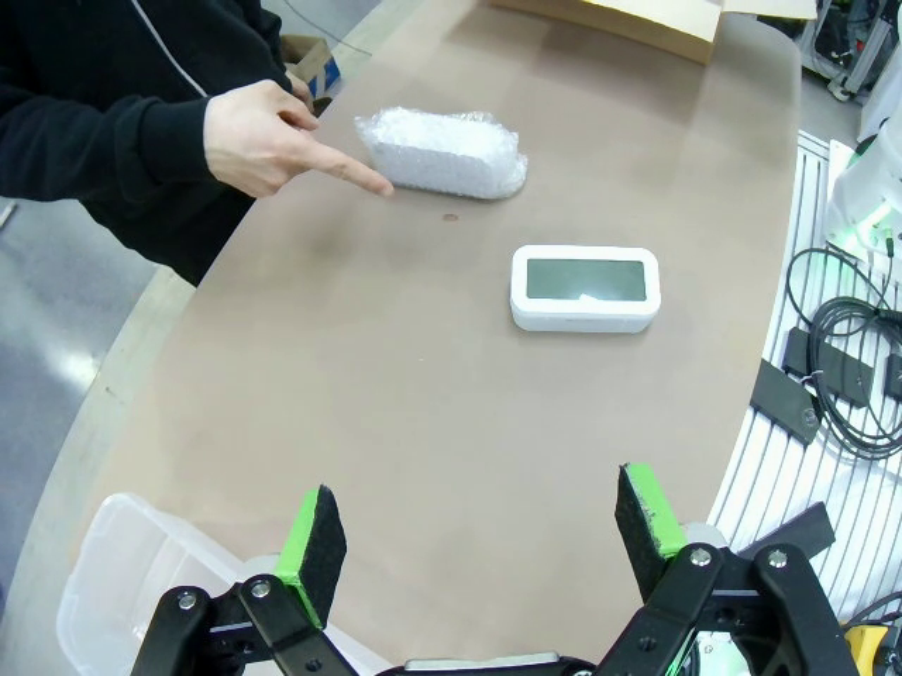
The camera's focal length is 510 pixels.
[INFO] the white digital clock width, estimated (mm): 78
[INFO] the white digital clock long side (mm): 136
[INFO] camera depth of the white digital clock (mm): 444
